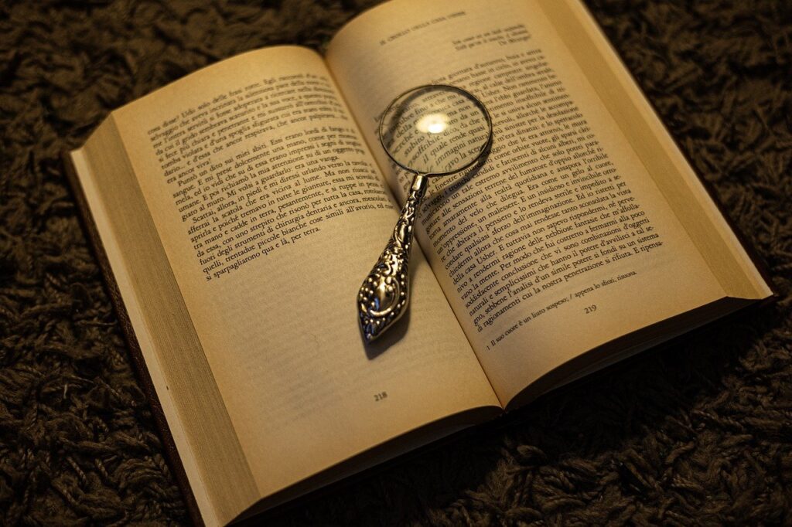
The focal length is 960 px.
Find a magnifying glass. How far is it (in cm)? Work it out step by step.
Position in the image: (426, 155)
Edges: (366, 340), (452, 86)
Span in pixels = sqrt((452 - 366)**2 + (340 - 86)**2) = 268 px
Real span ~ 11.8 cm
Depth = focal length * real span / span in pixels = 960 * 11.8 / 268 = 42.3 cm
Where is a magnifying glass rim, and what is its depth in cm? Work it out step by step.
Position in the image: (453, 89)
Edges: (377, 130), (492, 126)
Span in pixels = sqrt((492 - 377)**2 + (130 - 126)**2) = 115 px
Real span ~ 5.1 cm
Depth = focal length * real span / span in pixels = 960 * 5.1 / 115 = 42.6 cm
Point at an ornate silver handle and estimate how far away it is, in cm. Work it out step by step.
Position in the image: (390, 272)
Edges: (368, 340), (422, 175)
Span in pixels = sqrt((422 - 368)**2 + (340 - 175)**2) = 174 px
Real span ~ 7.1 cm
Depth = focal length * real span / span in pixels = 960 * 7.1 / 174 = 39.2 cm
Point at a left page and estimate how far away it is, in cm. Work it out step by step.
Position in the image: (290, 265)
Edges: (201, 72), (372, 446)
Span in pixels = sqrt((372 - 201)**2 + (446 - 72)**2) = 411 px
Real span ~ 17.3 cm
Depth = focal length * real span / span in pixels = 960 * 17.3 / 411 = 40.4 cm
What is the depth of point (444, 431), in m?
0.401
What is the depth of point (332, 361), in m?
0.388
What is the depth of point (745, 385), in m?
0.414
